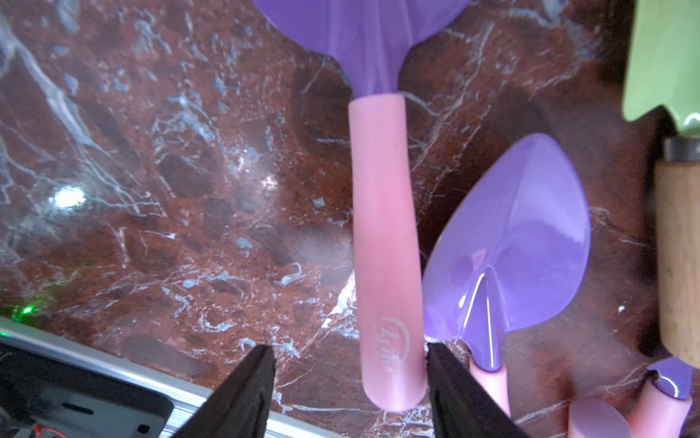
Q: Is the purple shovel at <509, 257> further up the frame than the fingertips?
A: yes
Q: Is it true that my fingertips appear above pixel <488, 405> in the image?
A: yes
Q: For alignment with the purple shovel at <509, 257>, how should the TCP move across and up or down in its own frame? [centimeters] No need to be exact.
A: right: 7 centimeters and up: 3 centimeters
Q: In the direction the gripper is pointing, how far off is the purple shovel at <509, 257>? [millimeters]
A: 20 millimeters
